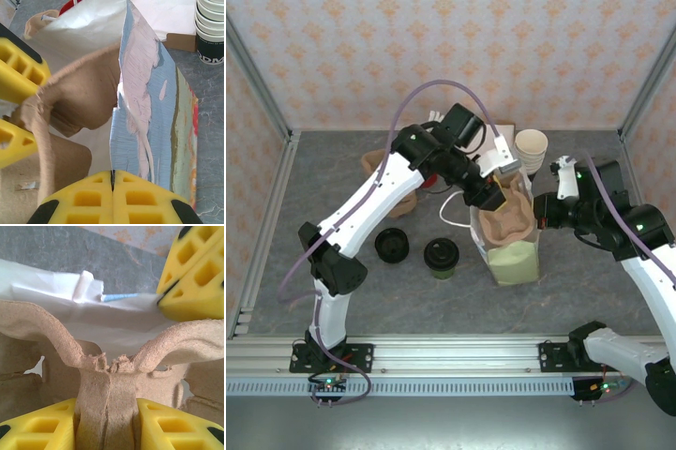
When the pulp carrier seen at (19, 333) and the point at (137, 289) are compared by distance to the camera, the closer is the pulp carrier seen at (19, 333).
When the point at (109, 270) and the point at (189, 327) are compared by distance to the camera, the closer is the point at (189, 327).
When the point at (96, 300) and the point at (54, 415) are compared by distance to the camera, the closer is the point at (54, 415).
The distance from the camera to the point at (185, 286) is 9 centimeters.
